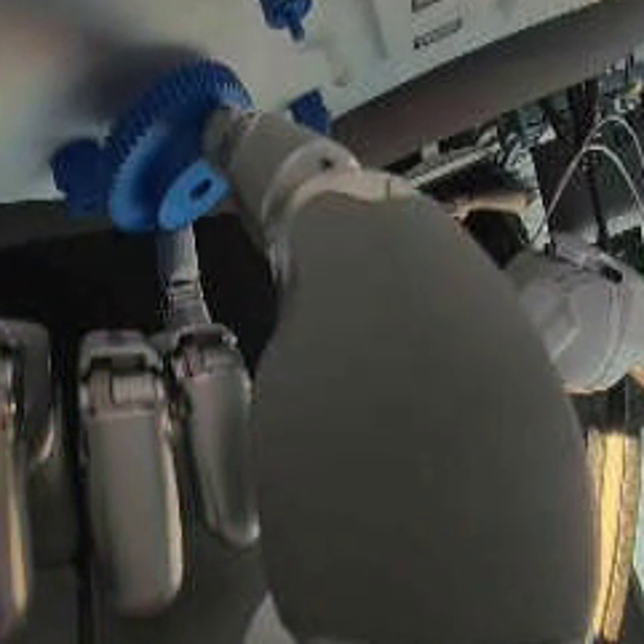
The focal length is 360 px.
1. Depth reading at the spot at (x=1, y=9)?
0.046m
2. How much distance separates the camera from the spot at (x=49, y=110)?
0.087m
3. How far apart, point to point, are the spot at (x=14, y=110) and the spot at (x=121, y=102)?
0.040m
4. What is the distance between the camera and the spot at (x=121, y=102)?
0.108m
